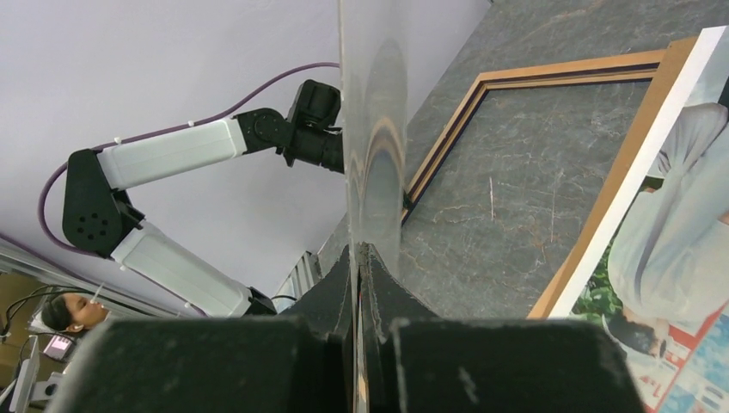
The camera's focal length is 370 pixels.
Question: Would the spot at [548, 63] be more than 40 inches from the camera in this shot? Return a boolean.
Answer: False

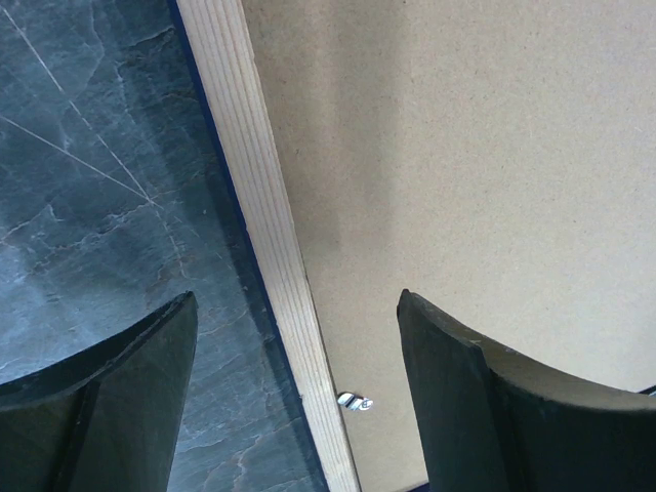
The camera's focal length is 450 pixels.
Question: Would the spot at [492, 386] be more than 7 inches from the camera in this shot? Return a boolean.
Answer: False

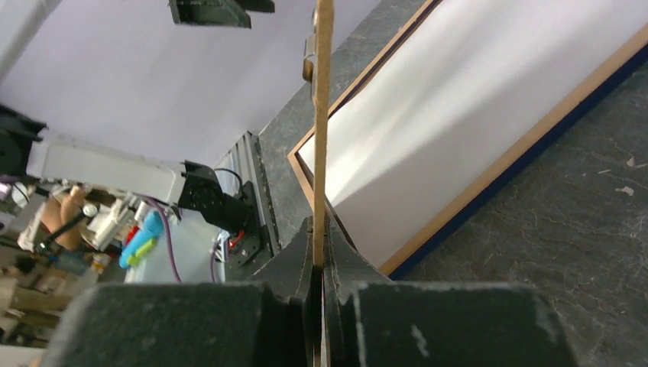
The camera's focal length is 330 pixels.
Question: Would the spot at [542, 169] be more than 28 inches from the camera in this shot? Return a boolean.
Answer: False

